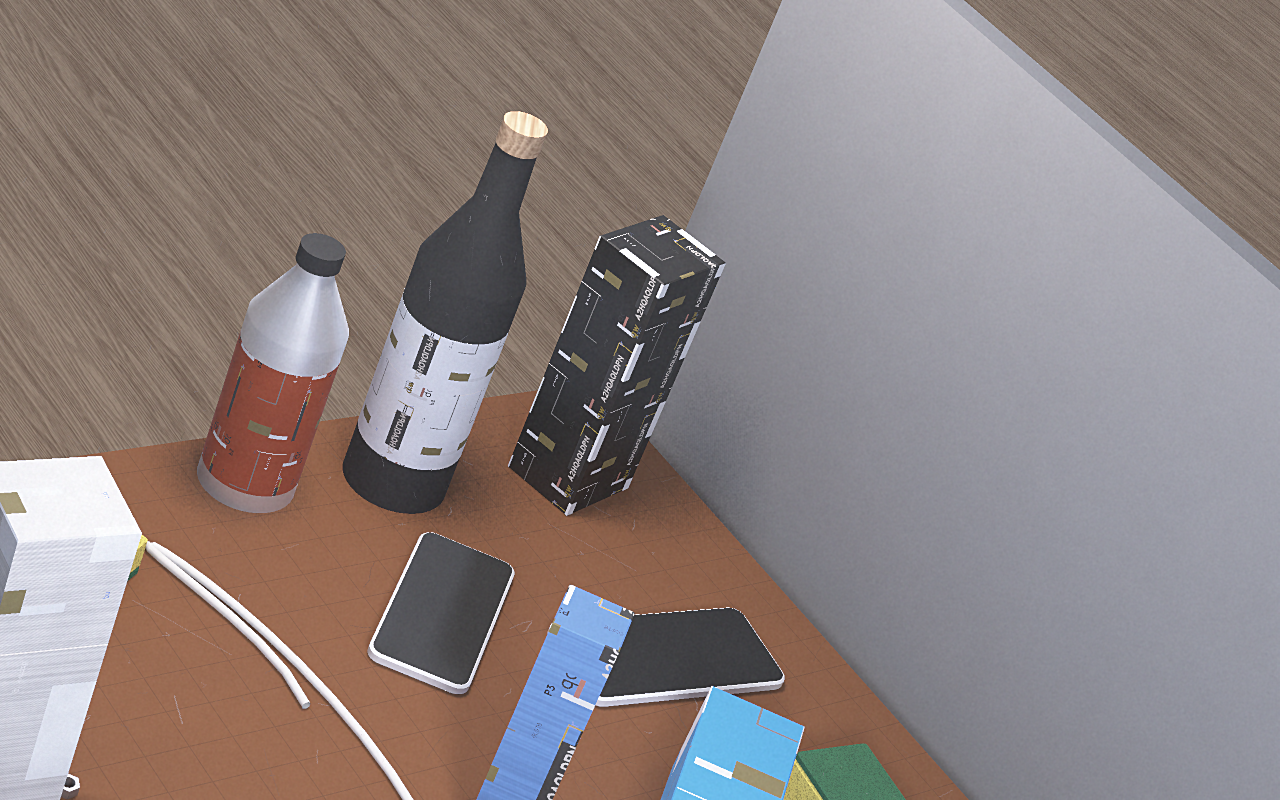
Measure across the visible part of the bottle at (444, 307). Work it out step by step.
Real size ~ 7.5 cm
Edges: (403, 292), (508, 330)
Size in the image = sqrt((508 - 403)**2 + (330 - 292)**2) = 112 px
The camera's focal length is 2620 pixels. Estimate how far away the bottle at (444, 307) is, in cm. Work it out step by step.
Depth = focal length * real size / size in the image = 2620 * 7.5 / 112 = 175.4 cm
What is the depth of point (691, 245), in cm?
183.2
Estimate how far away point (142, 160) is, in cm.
326.1
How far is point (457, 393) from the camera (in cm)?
177.1
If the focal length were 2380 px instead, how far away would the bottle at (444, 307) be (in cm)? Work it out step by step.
Depth = focal length * real size / size in the image = 2380 * 7.5 / 112 = 159.4 cm
